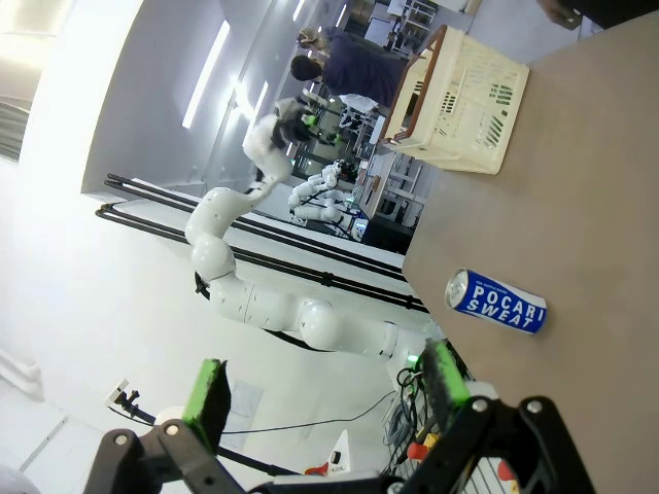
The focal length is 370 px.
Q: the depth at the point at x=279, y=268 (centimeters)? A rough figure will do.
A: ~162 centimeters
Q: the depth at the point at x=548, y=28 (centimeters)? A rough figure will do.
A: ~207 centimeters
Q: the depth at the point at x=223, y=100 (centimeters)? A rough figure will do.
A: ~350 centimeters
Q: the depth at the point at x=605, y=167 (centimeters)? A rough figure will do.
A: ~37 centimeters
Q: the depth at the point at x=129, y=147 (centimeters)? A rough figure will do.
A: ~214 centimeters
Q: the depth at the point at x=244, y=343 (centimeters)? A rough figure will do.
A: ~199 centimeters
